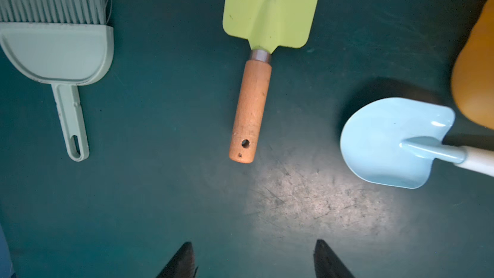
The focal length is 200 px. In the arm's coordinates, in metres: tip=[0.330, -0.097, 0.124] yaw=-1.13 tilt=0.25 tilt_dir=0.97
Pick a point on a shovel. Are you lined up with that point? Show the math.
Shovel: at (393, 134)
Spot straight below the gripper: (268, 148)
Offset right in the image ≈ 0.110 m
Offset up in the image ≈ 0.021 m
Image right, in the arm's axes = (cos(yaw), sin(yaw)) = (cos(-1.13), sin(-1.13)) = (0.427, -0.904)
Image up, in the arm's axes = (-sin(yaw), cos(yaw)) = (0.904, 0.427)
Move = offset right × image right + offset up × image up = 0.110 × (0.427, -0.904) + 0.021 × (0.904, 0.427) = (0.066, -0.090) m
New position = tip + move = (0.330, -0.097) + (0.066, -0.090) = (0.396, -0.187) m
Length of the move = √(0.066² + (-0.090)²) = 0.112 m
Lined up (within 0.02 m)? 0.112 ≥ 0.02, so no
